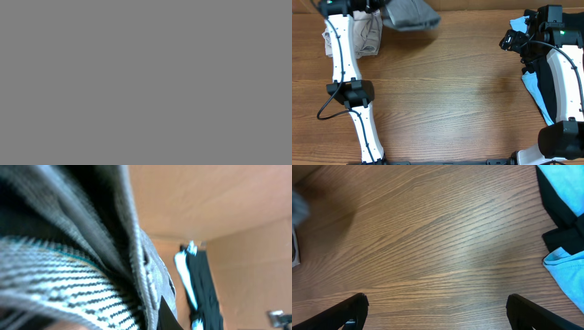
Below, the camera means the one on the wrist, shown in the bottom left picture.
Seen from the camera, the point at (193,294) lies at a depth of seventy-two centimetres.
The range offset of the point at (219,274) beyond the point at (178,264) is thirty centimetres.
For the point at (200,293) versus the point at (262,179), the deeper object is the point at (200,293).
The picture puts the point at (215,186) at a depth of thirty-two centimetres.
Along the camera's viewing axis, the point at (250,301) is eighty-nine centimetres out.
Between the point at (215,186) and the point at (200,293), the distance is fifty-eight centimetres.
